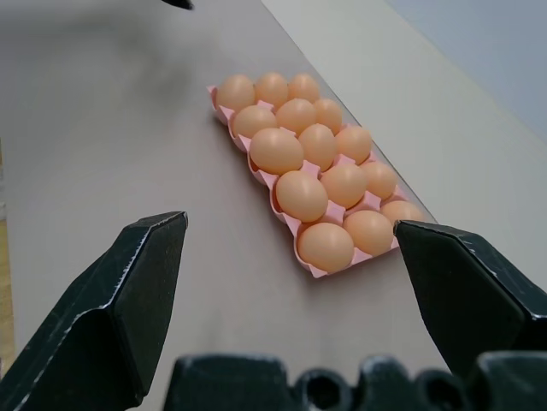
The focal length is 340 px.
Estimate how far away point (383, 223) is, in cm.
28.1
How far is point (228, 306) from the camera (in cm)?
23.5
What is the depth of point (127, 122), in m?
0.319
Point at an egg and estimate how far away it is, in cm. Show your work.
Pixel: (326, 244)
Opposite edges: (301, 234), (351, 258)
Apparent span = sqrt((351 - 301)^2 + (258 - 234)^2) = 55 px
Physical span ≈ 4.1 cm
Depth = focal length * physical span / apparent span = 340 * 4.1 / 55 = 25.3 cm
